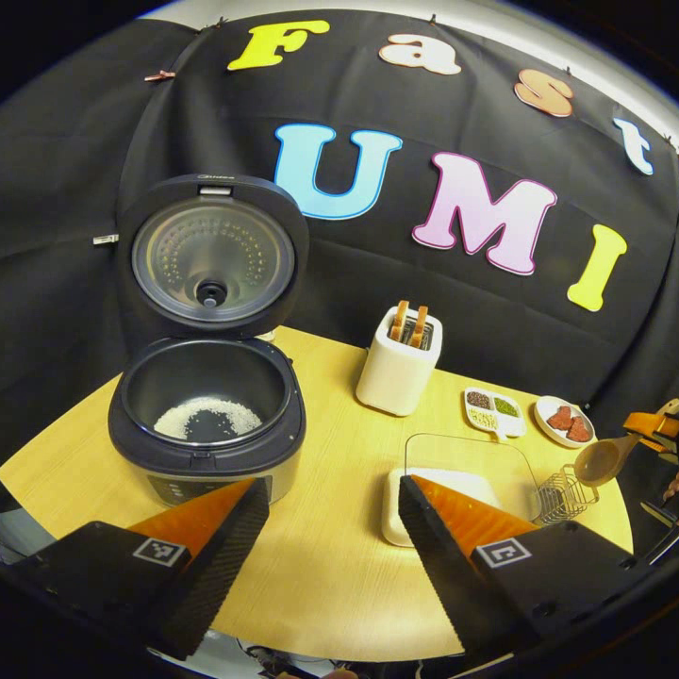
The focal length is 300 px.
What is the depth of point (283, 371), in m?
0.383
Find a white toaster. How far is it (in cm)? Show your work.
Location: (400, 366)
Opposite edges: (370, 347), (432, 370)
Apparent size = √((432 - 370)² + (370 - 347)²) = 66 px
Physical size ≈ 11.9 cm
Depth = focal length × physical size / apparent size = 300 × 11.9 / 66 = 54.1 cm
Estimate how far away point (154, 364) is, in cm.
35.8
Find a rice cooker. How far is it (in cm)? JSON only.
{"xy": [207, 415], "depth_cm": 41.2}
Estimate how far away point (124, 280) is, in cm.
32.0
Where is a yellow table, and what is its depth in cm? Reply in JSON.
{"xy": [329, 565], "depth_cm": 27.8}
